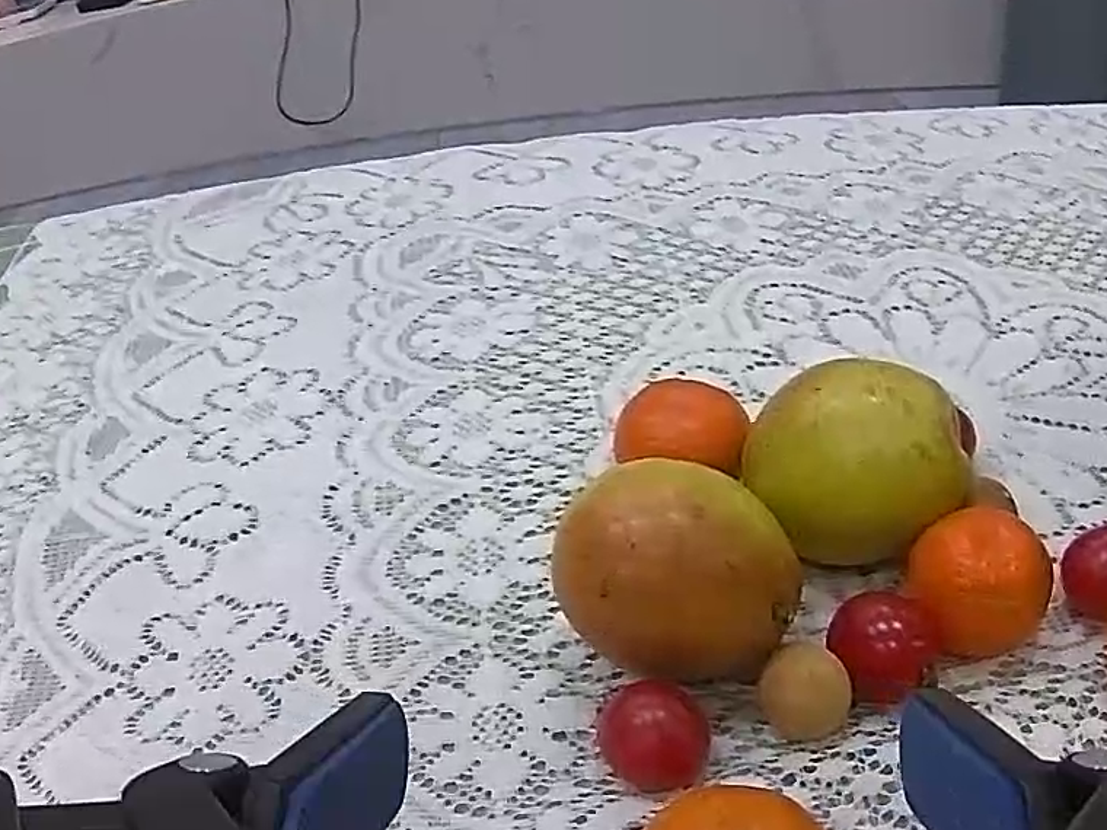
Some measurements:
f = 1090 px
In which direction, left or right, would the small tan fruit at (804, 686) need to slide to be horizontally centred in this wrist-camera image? Left
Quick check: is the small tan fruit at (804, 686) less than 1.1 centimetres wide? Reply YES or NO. NO
